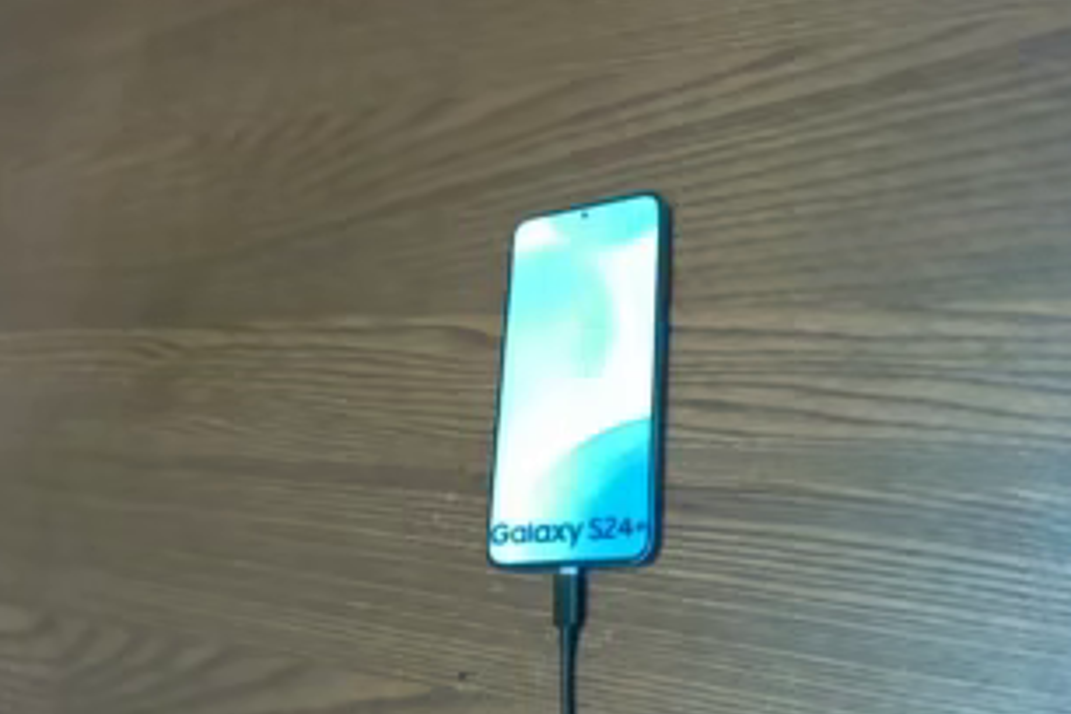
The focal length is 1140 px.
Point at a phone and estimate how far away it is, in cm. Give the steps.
Pixel: (589, 253)
Edge pixels: (573, 563), (583, 206)
Span in the image = √((583 − 573)² + (563 − 206)²) = 357 px
Physical span ≈ 15.7 cm
Depth = focal length × physical span ÷ span in the image = 1140 × 15.7 ÷ 357 = 50.1 cm
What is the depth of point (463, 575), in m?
0.478
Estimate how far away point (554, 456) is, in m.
0.467
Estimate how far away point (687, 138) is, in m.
0.494
